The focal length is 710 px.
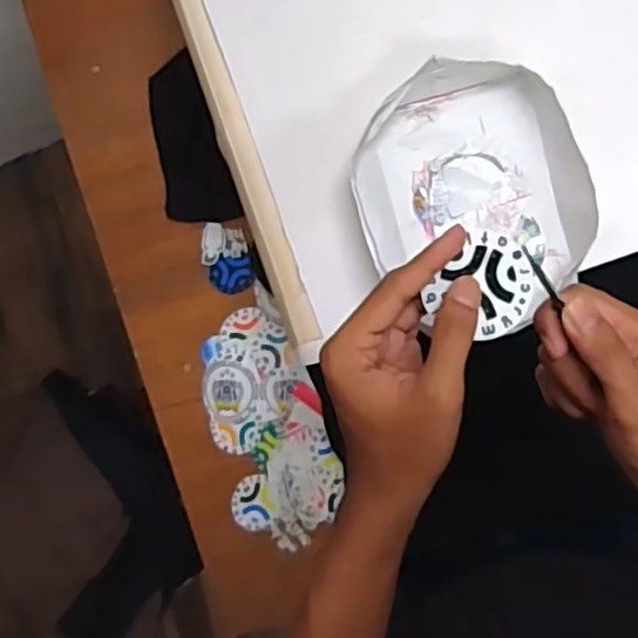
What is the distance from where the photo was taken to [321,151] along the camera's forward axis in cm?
57.0

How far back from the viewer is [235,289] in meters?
0.757

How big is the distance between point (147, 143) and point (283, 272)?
0.953ft

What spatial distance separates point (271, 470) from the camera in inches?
29.08

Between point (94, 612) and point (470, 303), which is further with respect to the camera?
point (94, 612)

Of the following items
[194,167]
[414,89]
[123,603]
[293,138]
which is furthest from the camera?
[123,603]

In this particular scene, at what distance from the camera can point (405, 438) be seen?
0.363 metres

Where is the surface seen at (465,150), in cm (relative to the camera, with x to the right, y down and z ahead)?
(11.3, -13.0, 54.4)

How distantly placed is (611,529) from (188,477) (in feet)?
1.366

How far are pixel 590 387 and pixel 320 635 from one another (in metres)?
0.197

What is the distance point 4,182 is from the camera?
1.701m

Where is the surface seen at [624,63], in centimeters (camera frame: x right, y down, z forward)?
(22.7, -19.0, 51.9)

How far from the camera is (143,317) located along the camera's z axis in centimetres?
77.1

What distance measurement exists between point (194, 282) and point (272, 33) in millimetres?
282

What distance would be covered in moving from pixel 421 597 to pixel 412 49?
17.37 inches

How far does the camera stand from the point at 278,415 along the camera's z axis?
74.2 centimetres

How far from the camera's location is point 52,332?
68.41 inches

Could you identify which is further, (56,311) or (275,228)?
(56,311)

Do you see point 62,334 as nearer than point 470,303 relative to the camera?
No

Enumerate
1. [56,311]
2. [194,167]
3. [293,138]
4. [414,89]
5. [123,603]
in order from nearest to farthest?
1. [414,89]
2. [293,138]
3. [194,167]
4. [123,603]
5. [56,311]

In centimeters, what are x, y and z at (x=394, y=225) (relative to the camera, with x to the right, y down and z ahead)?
(5.9, -7.2, 54.7)

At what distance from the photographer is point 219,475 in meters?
0.748

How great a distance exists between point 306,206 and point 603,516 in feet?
1.160
